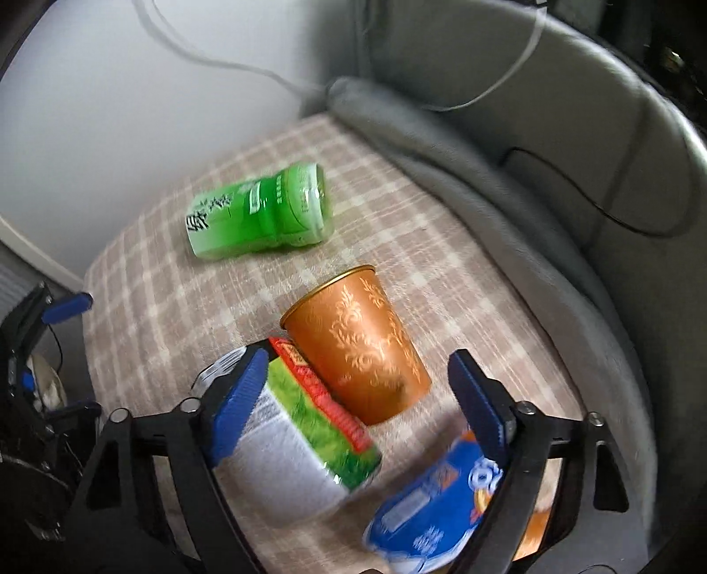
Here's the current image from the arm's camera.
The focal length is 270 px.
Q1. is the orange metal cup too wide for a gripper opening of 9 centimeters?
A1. no

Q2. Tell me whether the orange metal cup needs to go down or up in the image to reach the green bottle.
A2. up

